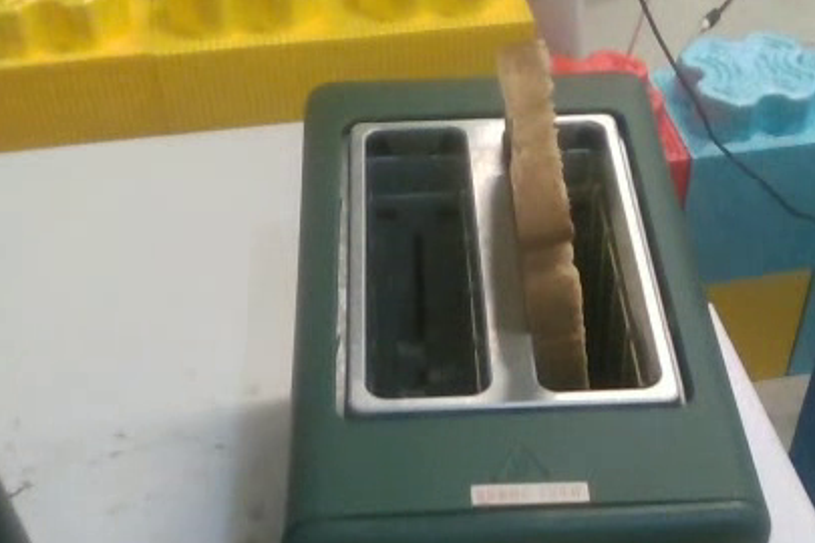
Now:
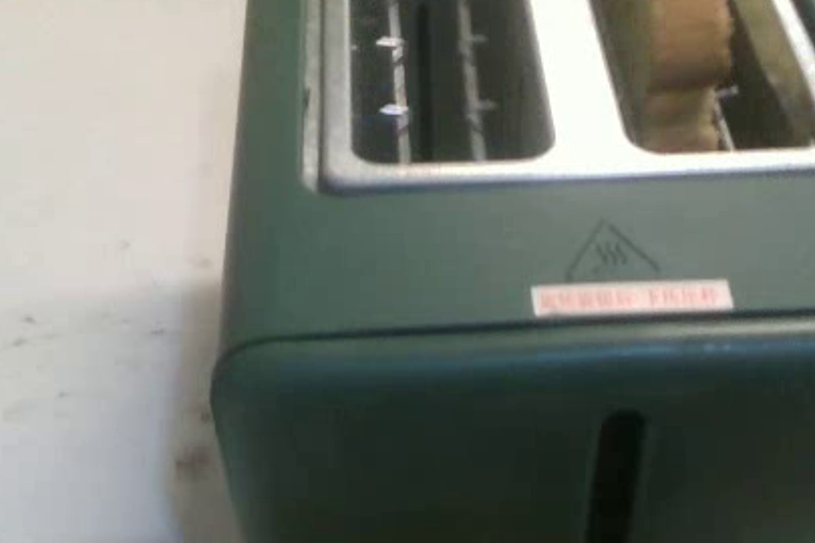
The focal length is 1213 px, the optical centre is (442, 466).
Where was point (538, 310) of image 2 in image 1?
[474, 501]
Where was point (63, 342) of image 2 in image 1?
[146, 455]
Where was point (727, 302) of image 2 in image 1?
[586, 497]
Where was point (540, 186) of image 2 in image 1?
[481, 413]
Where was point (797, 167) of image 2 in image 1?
[641, 401]
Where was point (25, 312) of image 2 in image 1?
[116, 431]
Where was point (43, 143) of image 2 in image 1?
[124, 288]
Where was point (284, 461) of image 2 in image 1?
out of view
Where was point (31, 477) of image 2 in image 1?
out of view
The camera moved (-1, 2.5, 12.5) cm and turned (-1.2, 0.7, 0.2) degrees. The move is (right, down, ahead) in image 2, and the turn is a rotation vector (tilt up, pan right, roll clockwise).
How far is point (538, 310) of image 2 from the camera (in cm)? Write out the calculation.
Match in image 1: (474, 501)
Lens distortion: small
Corrected for the turn = (474, 501) rotated by (1.2, -0.7, -0.2) degrees = (459, 475)
Shift in y = 475 - 310 = 165 px
Pixels from centre = 475 - 466 = 9 px
Depth = (focal length × move down - pixels from centre × move ahead) / shift = (1213 × 2.5 - 9 × 12.5) / 165 = (3032.5 - 112.5) / 165 = 2920 / 165 = 17.7 cm
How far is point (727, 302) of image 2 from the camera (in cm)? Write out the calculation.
Match in image 1: (586, 497)
Lens distortion: small
Corrected for the turn = (586, 497) rotated by (1.2, -0.7, -0.2) degrees = (571, 471)
Shift in y = 471 - 302 = 169 px
Pixels from centre = 471 - 466 = 5 px
Depth = (focal length × move down - pixels from centre × move ahead) / shift = (1213 × 2.5 - 5 × 12.5) / 169 = (3032.5 - 62.5) / 169 = 2970 / 169 = 17.6 cm
